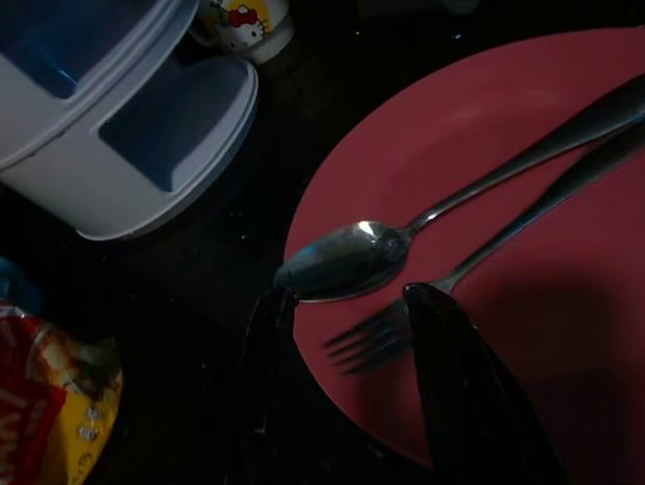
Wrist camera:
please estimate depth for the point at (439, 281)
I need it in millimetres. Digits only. 196
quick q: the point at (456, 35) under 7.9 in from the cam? no
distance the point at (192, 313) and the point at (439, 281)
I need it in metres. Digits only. 0.170
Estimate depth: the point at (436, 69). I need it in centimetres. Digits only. 30.2
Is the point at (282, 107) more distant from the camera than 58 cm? no
